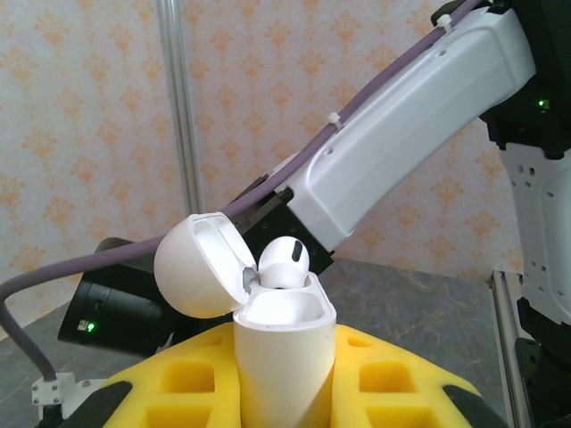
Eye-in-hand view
sensor-to-white stemmed earbud near <284, 263> distance: 8.5 cm
sensor-to-white plastic charging case near <284, 357> distance: 6.3 cm
sensor-to-pixel <339, 167> distance: 21.4 cm
sensor-to-pixel <508, 223> distance: 65.4 cm
sensor-to-pixel <400, 108> distance: 21.4 cm
sensor-to-pixel <29, 201> distance: 59.4 cm
closest between pixel <324, 35> and pixel <485, 72>: pixel <485, 72>
